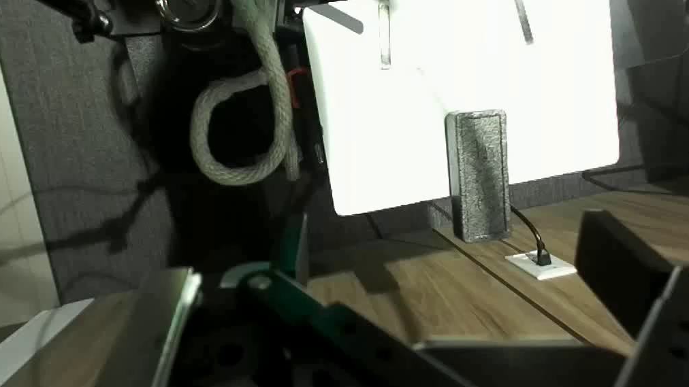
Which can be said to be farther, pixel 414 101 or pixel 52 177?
pixel 52 177

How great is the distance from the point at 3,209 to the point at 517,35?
125.6 centimetres

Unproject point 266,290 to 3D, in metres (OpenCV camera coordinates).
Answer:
(-0.017, 0.021, 0.110)

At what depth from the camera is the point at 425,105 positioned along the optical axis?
47.7cm

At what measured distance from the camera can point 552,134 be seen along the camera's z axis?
49.5cm

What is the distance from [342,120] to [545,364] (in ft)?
1.299

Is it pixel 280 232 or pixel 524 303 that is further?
pixel 280 232

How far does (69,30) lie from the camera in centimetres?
121.6

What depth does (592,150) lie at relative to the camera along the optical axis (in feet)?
1.644

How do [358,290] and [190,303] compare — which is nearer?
[190,303]

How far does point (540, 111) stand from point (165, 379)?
476mm

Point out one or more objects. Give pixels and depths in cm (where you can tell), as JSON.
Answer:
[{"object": "white plate", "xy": [389, 158], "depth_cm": 48.2}, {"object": "wall socket", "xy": [541, 264], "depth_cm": 99.1}, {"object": "dark grey oblong block", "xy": [478, 172], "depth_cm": 48.3}, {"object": "thick rope", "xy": [278, 83]}]

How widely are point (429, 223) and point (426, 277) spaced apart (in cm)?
36.6

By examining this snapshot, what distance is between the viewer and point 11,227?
1232 millimetres

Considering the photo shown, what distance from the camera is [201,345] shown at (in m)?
0.112

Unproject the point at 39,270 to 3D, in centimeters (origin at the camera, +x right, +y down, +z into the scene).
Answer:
(-74.9, 18.9, 125.3)

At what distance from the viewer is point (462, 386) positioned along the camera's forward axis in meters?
0.075

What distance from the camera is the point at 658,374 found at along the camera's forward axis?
0.258ft
